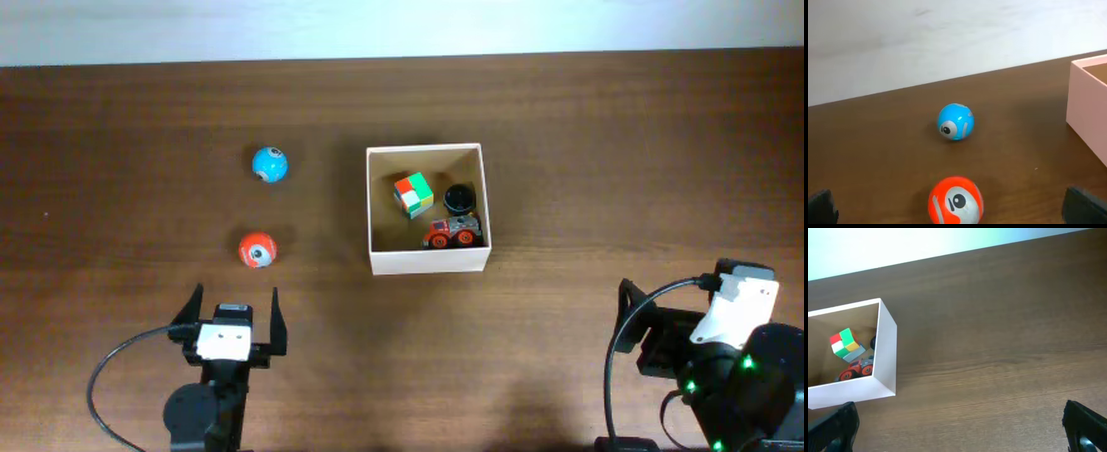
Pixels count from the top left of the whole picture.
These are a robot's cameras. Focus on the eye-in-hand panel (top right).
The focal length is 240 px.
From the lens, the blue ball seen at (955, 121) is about 14.4 inches away.
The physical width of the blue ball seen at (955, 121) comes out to 2.3 inches.
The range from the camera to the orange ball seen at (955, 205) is 8.9 inches.
